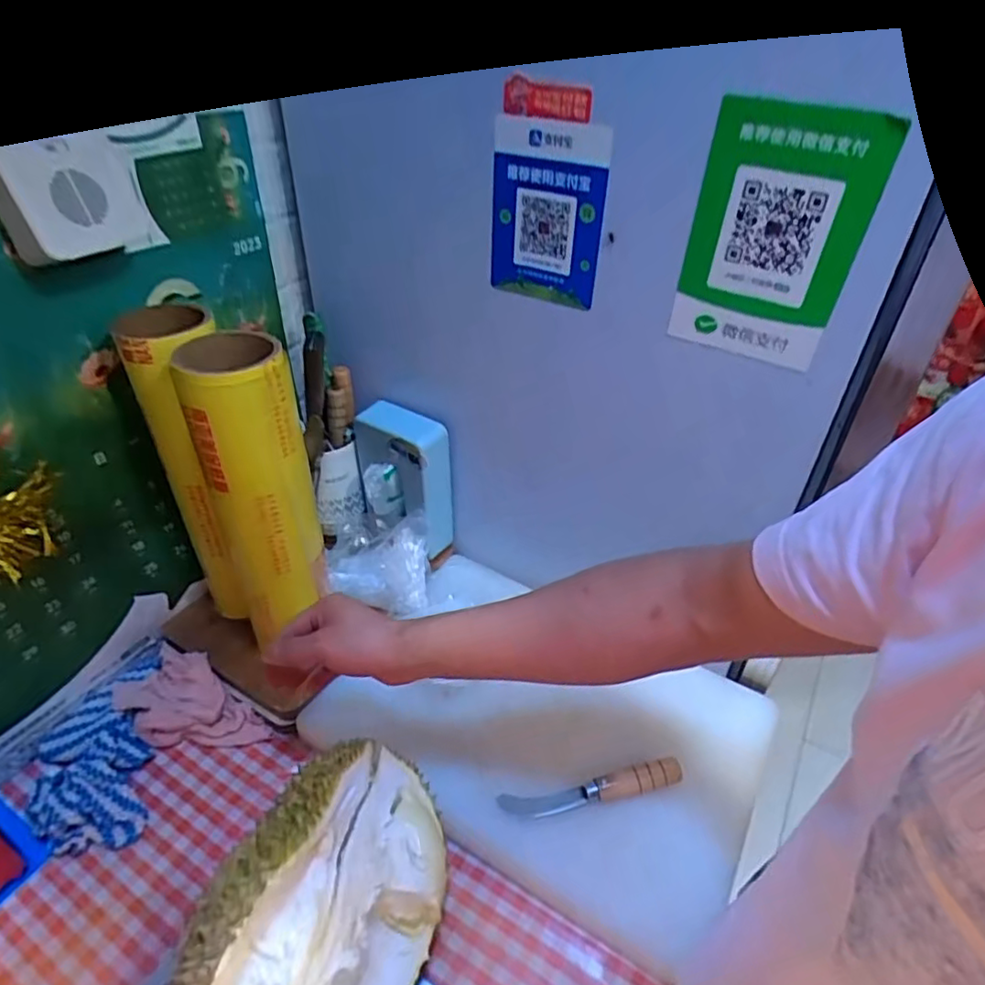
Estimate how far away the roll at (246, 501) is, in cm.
61.7
